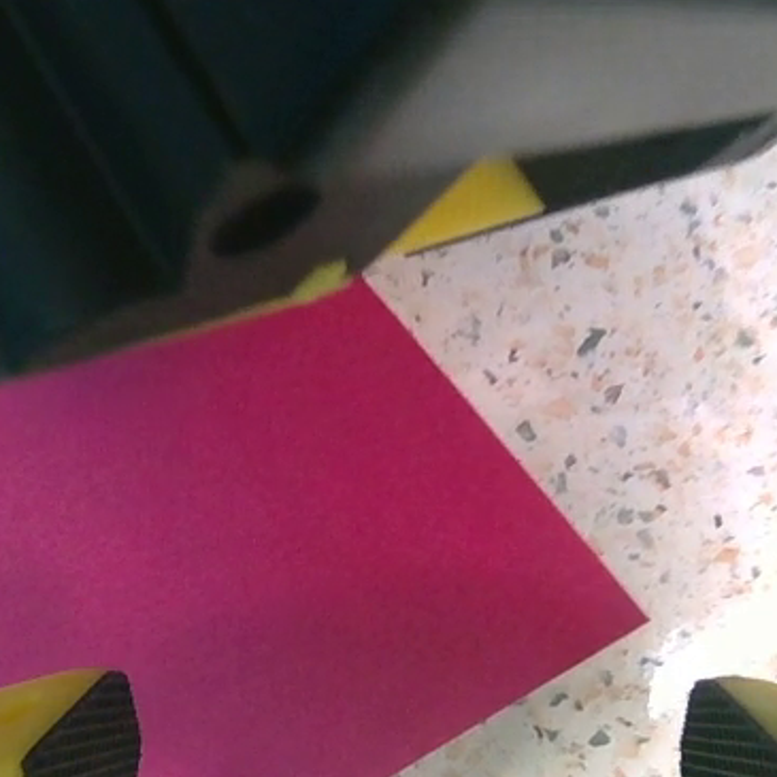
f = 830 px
the pink paper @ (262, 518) depth (from camera): 5.2 inches.
lateral gap from the jaws to the pink paper: Left: 0.9 inches.
